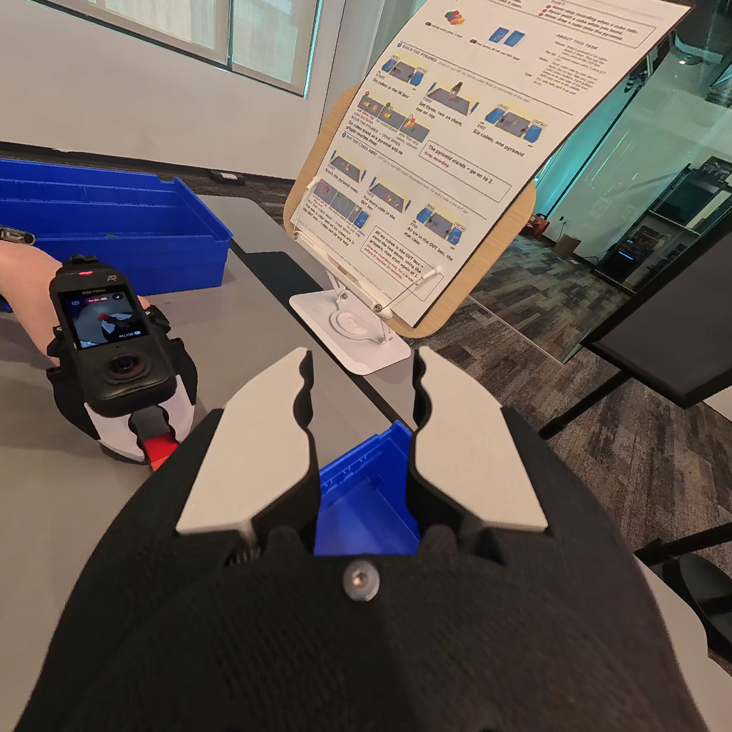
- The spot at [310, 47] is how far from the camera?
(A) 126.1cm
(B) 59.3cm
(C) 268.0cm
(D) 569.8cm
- (C)
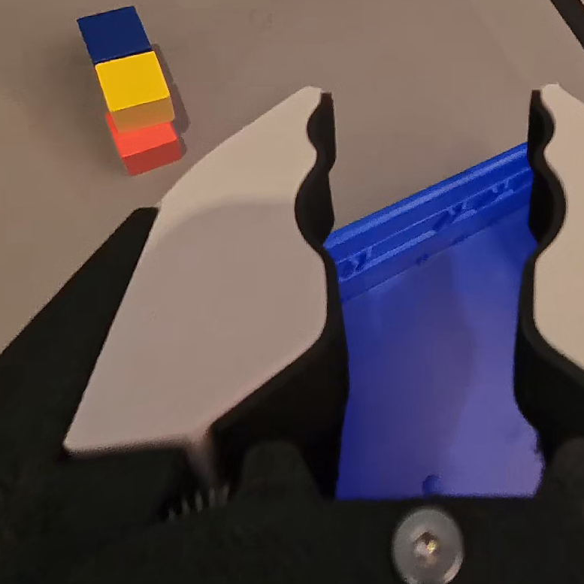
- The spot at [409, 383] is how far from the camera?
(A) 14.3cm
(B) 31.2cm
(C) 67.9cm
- (B)
